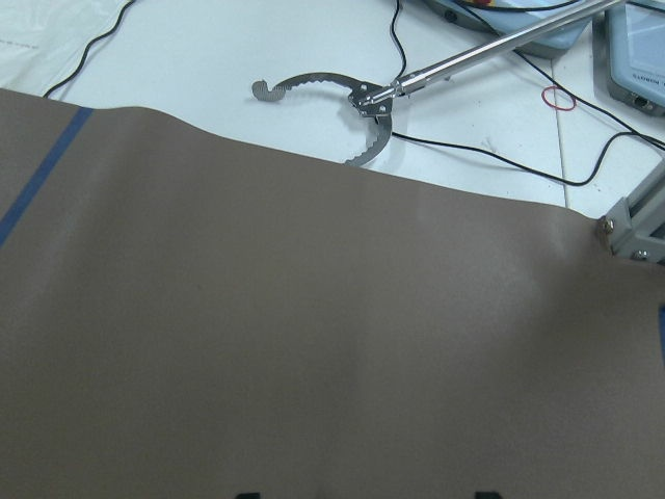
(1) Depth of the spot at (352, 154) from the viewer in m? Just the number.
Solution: 0.492
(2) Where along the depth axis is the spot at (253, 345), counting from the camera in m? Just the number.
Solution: 0.260
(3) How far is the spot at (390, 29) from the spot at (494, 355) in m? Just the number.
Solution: 0.480
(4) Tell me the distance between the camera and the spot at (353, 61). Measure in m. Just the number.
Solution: 0.570
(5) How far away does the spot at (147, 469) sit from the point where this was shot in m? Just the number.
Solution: 0.222
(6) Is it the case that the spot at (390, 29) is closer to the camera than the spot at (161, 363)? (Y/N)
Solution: N
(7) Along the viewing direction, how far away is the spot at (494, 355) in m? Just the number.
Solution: 0.273
